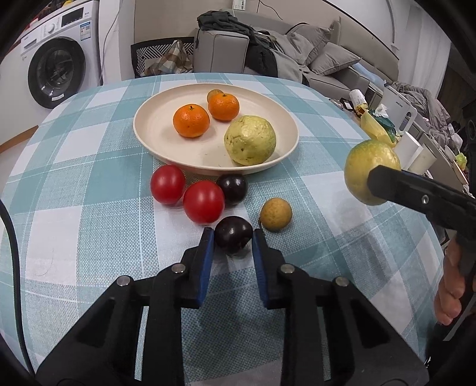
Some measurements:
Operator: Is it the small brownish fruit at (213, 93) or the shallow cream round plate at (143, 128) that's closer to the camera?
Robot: The nearer one is the shallow cream round plate.
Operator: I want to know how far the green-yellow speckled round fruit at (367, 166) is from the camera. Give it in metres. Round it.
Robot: The depth is 0.09 metres.
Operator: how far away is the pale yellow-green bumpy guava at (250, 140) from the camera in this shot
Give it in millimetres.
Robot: 145 millimetres.
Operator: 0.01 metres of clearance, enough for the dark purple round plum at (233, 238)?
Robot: nope
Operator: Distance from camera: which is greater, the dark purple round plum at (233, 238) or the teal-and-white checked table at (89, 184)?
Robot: Probably the teal-and-white checked table.
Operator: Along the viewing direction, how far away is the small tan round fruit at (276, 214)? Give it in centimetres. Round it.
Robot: I'd say 13 centimetres.
